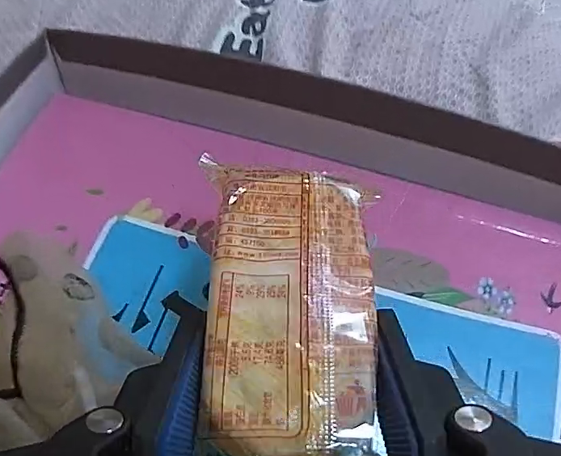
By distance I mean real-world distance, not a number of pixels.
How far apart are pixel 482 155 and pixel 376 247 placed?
54 mm

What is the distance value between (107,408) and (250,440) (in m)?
0.029

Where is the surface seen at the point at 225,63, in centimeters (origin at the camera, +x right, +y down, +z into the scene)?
(-2.1, -6.1, 17.7)

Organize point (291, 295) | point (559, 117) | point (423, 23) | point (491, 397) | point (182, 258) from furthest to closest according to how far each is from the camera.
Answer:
point (423, 23) > point (559, 117) > point (182, 258) > point (491, 397) > point (291, 295)

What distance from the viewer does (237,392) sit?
9.7 centimetres

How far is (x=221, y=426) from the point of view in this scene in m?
0.094

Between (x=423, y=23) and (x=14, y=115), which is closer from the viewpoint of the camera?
(x=14, y=115)

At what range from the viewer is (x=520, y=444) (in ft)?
0.228

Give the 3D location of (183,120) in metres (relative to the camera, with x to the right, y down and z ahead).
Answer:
(-0.039, -0.042, 0.192)

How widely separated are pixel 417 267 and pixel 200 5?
0.569 ft

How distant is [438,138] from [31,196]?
154 millimetres

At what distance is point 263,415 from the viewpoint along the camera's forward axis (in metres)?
0.094

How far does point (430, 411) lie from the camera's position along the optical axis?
8.3cm

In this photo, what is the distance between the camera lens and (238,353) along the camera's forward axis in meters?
0.102

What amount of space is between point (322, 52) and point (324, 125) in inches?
2.39

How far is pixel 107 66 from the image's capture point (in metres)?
0.189

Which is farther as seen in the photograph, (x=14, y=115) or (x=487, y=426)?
(x=14, y=115)

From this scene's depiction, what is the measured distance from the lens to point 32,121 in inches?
7.47

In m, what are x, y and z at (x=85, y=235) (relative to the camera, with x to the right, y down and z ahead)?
(-0.069, 0.003, 0.165)

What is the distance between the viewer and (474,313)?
0.508 feet

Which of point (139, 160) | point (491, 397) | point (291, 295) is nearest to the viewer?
point (291, 295)

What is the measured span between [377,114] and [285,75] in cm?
3.6

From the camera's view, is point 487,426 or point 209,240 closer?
point 487,426
